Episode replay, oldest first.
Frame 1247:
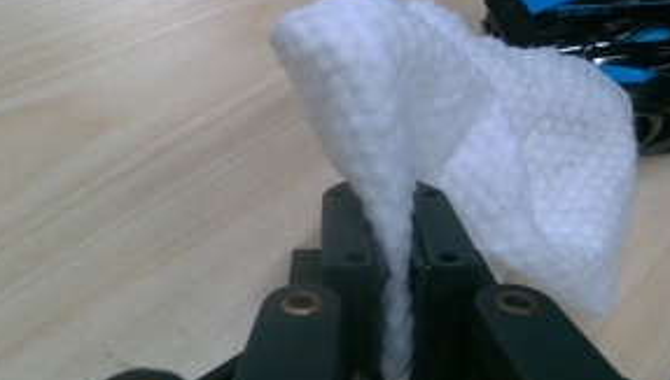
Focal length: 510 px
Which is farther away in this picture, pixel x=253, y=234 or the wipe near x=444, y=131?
Pixel x=253, y=234
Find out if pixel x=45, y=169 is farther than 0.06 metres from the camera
Yes
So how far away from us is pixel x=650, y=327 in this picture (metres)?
0.130 metres
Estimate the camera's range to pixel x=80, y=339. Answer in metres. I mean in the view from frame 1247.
0.114 metres
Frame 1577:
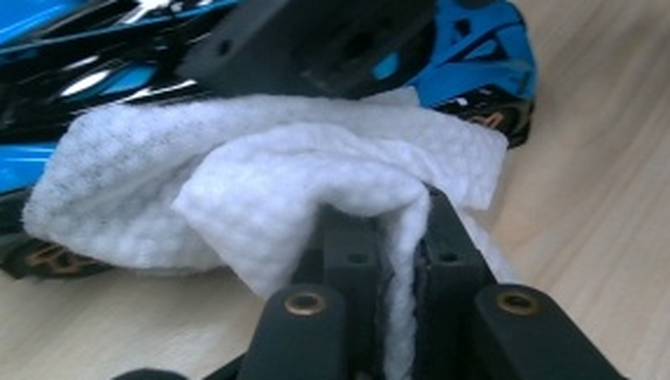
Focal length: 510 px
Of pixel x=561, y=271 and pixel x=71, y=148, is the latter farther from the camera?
No
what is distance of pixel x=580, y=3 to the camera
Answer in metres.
0.168 metres
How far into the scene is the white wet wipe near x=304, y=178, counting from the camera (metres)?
0.071 metres
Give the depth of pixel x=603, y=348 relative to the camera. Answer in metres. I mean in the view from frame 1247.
0.125 metres
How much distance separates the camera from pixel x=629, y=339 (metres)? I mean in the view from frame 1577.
0.113 metres
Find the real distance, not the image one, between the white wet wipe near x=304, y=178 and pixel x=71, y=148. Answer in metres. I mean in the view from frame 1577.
0.033 metres
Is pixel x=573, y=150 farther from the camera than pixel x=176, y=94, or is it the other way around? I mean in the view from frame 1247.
Pixel x=176, y=94
